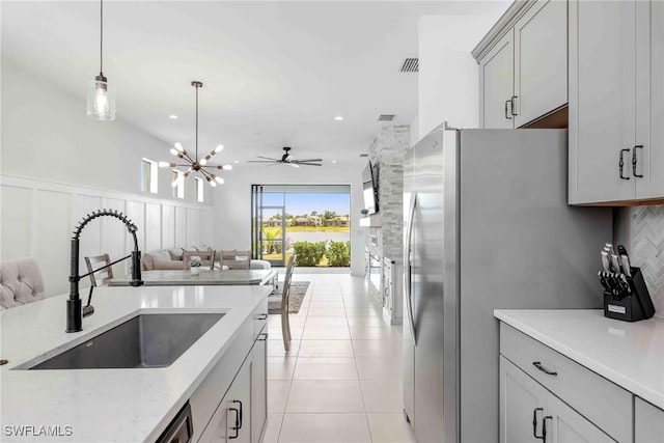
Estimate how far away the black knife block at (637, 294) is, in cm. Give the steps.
Opposite edges: (632, 266), (632, 322)
True span ≈ 23.4 cm
Span in pixels = 322 − 266 = 56 px
Focal length ≈ 380 px
Depth = focal length × true span ÷ span in pixels = 380 × 23.4 ÷ 56 = 158.8 cm
